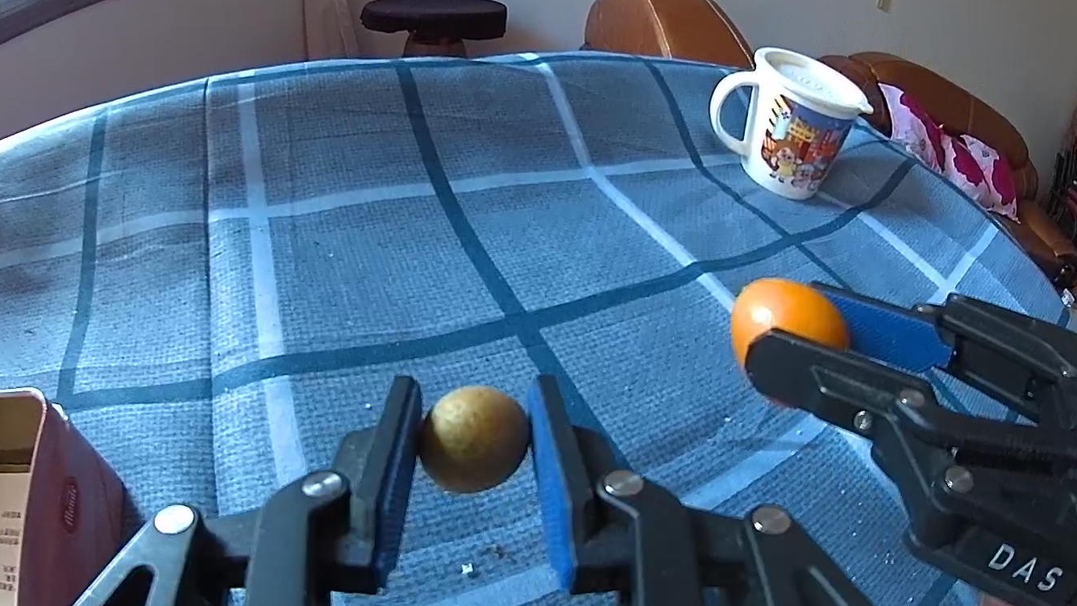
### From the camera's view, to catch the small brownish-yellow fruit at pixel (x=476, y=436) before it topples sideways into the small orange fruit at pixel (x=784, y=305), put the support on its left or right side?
right

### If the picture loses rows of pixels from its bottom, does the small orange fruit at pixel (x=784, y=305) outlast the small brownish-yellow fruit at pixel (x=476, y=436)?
yes

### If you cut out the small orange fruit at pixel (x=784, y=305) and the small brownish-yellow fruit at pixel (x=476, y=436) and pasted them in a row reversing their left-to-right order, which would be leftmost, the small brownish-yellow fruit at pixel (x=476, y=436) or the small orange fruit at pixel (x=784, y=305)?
the small orange fruit

